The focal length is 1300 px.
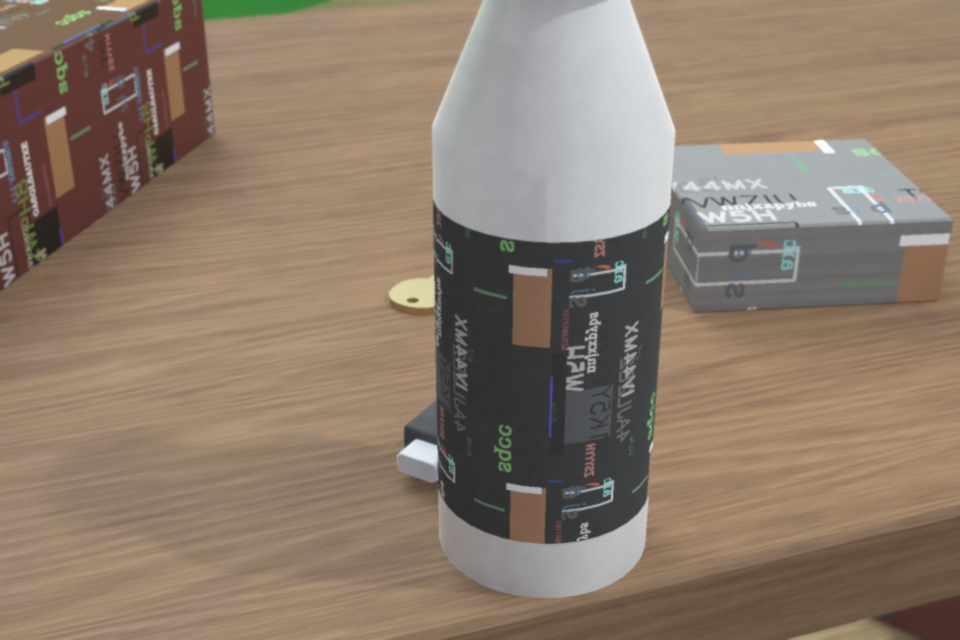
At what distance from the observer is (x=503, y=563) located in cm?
28.6

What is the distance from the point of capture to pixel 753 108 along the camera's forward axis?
1.947 ft

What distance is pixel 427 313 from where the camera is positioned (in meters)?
0.41

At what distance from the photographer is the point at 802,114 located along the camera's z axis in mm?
586

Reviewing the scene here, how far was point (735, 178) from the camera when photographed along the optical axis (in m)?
0.43

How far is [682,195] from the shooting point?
422 millimetres

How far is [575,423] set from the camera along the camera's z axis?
26.8 centimetres

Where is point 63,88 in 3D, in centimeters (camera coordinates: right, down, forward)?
(-14.3, -7.9, 44.5)

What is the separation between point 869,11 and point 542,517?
56.3cm

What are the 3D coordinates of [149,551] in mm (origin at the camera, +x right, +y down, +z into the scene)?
(-77, 54, 303)

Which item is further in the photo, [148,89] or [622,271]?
[148,89]

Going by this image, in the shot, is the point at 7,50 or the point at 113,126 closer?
the point at 7,50

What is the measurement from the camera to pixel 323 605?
0.29 m

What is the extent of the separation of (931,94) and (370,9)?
320 mm

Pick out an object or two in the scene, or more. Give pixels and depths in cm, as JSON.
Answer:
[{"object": "box", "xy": [800, 228], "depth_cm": 40.1}]

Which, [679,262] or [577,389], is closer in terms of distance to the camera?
[577,389]

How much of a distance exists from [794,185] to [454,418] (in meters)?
0.20

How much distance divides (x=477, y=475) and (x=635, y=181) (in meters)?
0.07
